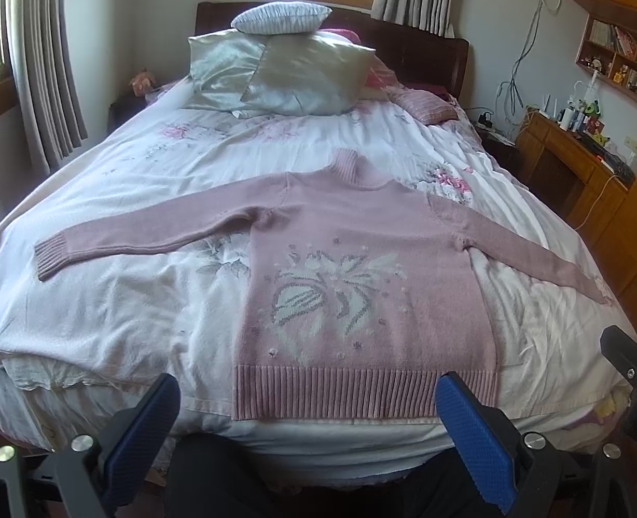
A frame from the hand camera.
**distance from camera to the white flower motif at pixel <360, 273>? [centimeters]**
54.3 cm

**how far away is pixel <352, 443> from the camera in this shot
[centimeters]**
41.5 cm

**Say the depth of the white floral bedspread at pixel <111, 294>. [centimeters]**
41.4 cm

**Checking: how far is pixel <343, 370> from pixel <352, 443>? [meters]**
0.118 m

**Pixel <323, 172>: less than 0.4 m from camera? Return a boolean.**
False

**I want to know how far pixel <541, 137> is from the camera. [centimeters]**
189.5 cm

